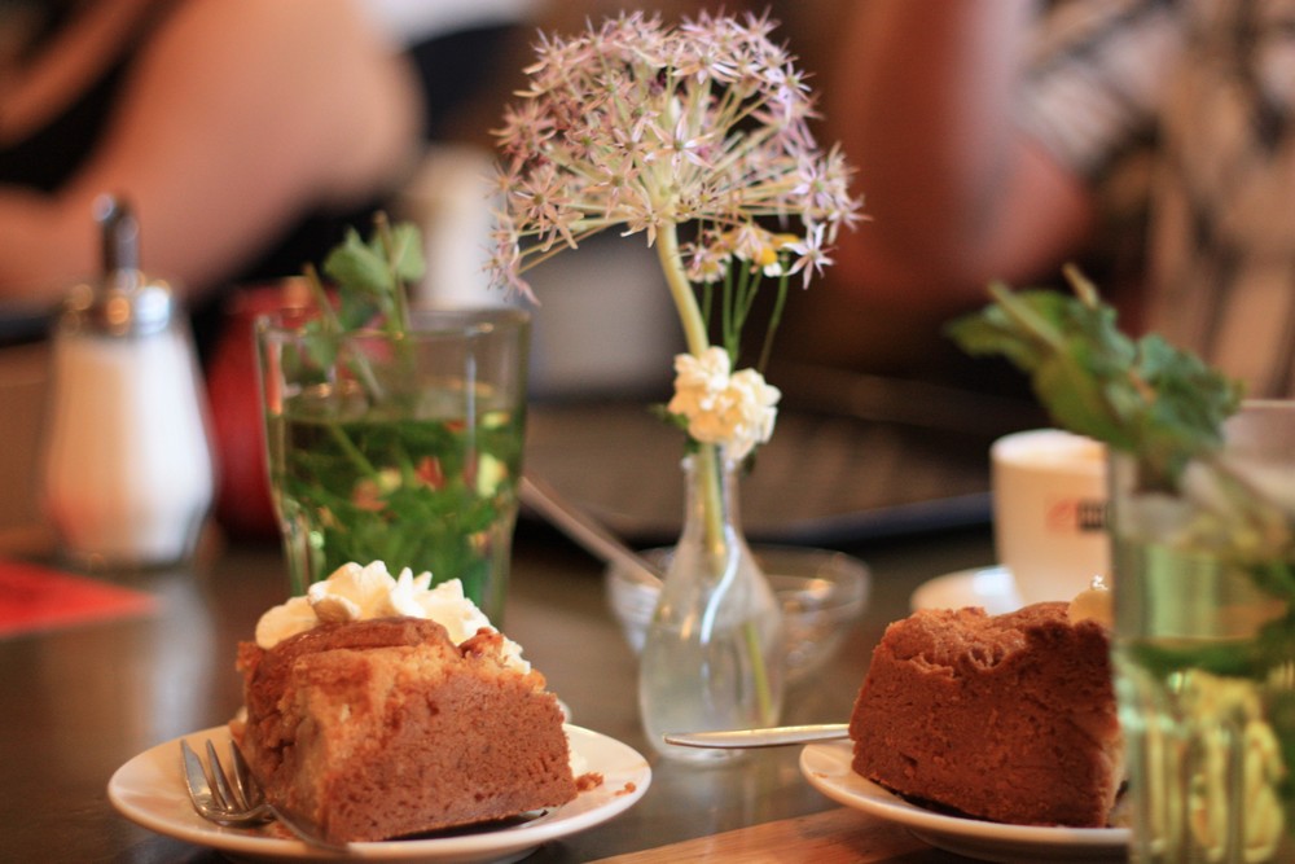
(1) What does the cake on white plate at (396, 710) measure across?
Solution: 11.2 cm.
(2) Before I pick it up, is the glass vase at (711, 625) wider than 10 cm?
Solution: Nope.
(3) What's the actual width across the sugar shaker?
Solution: 7.7 cm.
(4) Before I go further, how long is the sugar shaker?
Solution: 18.0 cm.
(5) What's the actual width across the clear glass vase with flowers at (719, 257)?
Solution: 11.0 cm.
(6) What is the length of the clear glass vase with flowers at (719, 257) at its widest or tallest, whichever is longer?
Solution: 24.7 cm.
(7) If you stretched a string from the clear glass vase with flowers at (719, 257) straight to the mint sprig in glass at (394, 424), how long would it be?
Solution: 14.1 cm.
